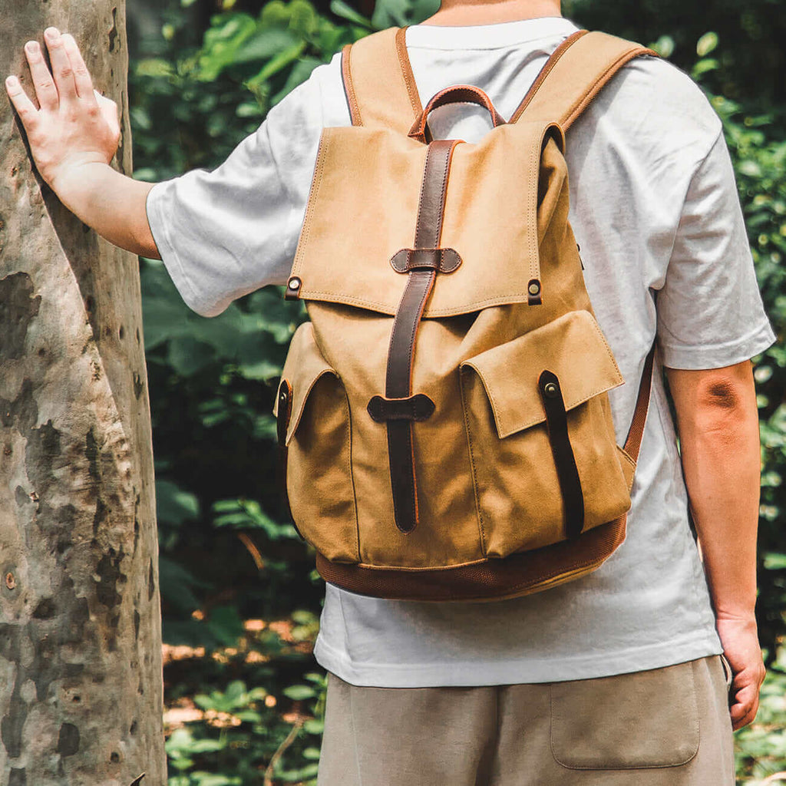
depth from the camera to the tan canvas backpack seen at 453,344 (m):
1.46
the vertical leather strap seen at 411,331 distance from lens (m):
1.46
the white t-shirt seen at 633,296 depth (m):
1.58
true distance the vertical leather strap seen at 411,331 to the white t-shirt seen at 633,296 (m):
0.26
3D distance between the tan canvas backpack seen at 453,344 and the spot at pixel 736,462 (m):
0.38
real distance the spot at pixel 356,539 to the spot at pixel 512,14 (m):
0.56
